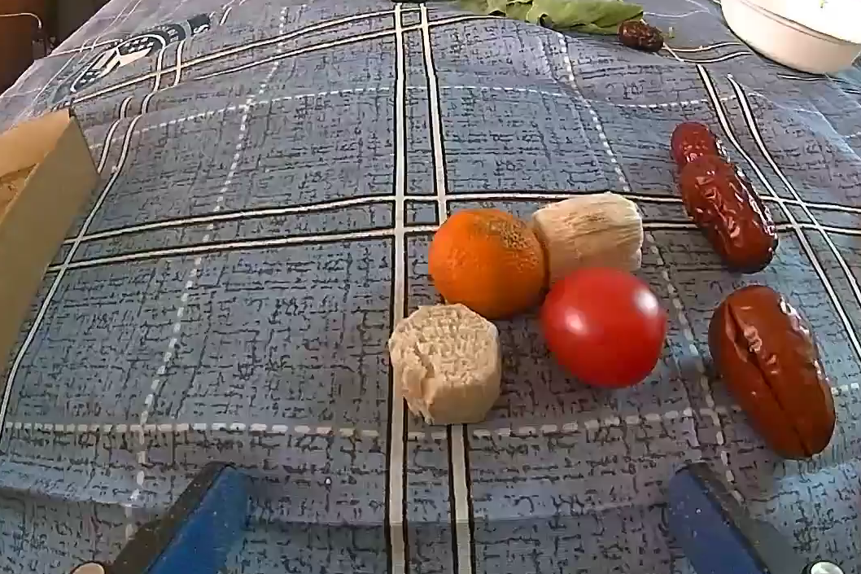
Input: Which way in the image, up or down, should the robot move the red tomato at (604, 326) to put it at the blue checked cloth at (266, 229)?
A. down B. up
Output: B. up
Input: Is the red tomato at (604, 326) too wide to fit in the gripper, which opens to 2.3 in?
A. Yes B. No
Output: B. No
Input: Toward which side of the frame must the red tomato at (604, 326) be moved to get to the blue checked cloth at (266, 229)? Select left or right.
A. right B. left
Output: B. left
